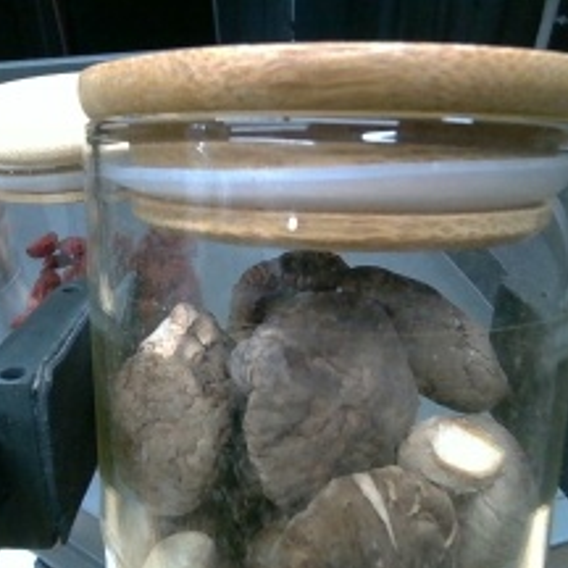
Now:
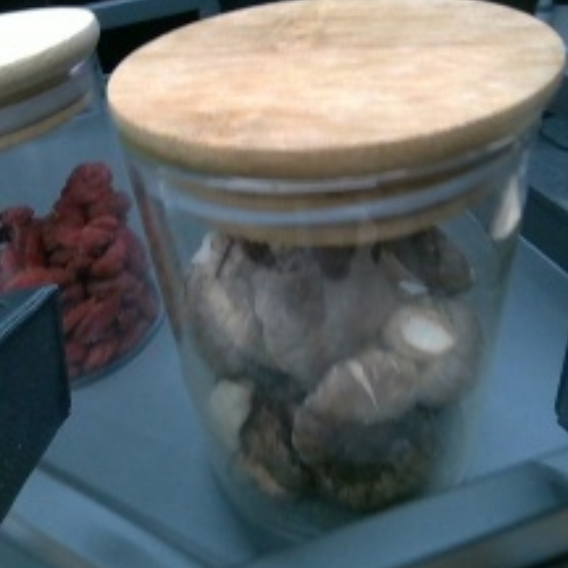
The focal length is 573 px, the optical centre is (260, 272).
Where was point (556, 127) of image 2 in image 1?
hidden
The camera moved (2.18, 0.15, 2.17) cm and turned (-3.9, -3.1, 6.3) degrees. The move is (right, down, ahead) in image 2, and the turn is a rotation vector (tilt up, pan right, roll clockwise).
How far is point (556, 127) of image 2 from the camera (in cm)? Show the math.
Same point in image 1: hidden, so can't triangulate
Estimated depth ≈ 174.6 cm
